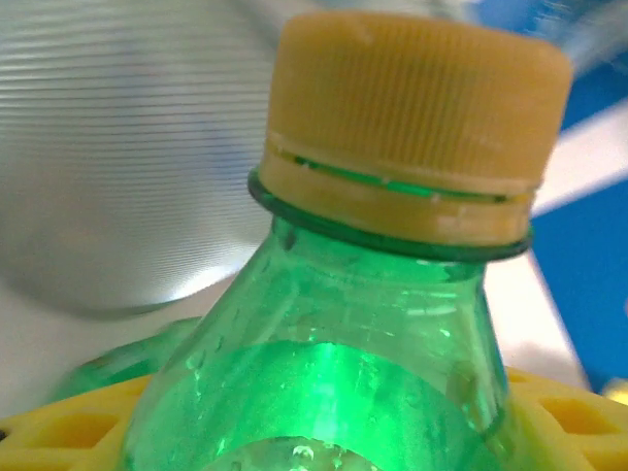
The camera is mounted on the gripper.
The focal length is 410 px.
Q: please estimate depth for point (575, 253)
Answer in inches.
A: 28
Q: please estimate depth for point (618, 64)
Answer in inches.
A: 28
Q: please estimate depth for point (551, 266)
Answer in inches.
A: 29
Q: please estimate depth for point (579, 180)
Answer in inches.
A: 28
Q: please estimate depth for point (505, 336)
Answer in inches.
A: 31
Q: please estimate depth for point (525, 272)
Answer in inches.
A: 30
